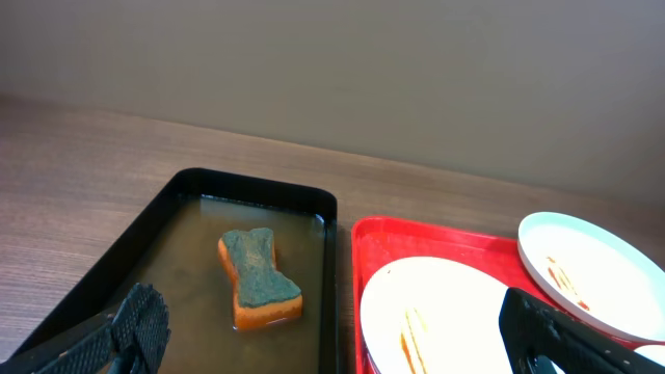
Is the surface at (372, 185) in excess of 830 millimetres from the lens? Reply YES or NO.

NO.

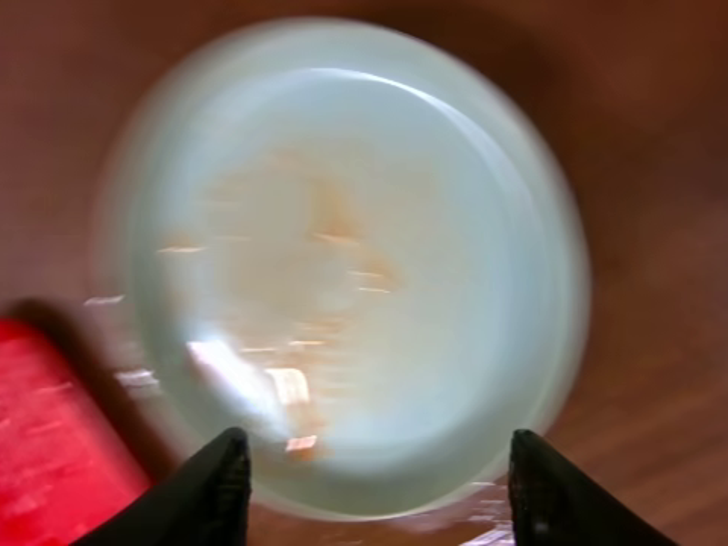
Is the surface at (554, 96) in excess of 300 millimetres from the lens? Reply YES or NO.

NO.

